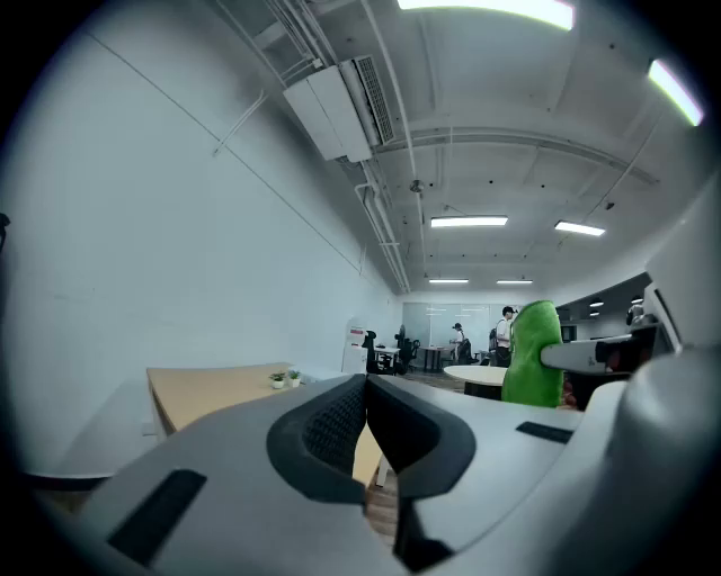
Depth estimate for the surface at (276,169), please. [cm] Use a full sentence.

The distance from the camera to the surface at (276,169) is 133.1 centimeters.

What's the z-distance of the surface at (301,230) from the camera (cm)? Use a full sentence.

The depth of the surface at (301,230) is 173.0 centimeters.

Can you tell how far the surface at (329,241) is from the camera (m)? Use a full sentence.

The camera is separated from the surface at (329,241) by 2.243 meters.

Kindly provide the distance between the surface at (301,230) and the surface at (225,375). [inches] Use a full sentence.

The straight-line distance between the surface at (301,230) and the surface at (225,375) is 59.2 inches.

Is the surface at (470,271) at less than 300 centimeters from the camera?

No.

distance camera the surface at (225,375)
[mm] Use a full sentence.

The range from the camera to the surface at (225,375) is 743 millimeters.

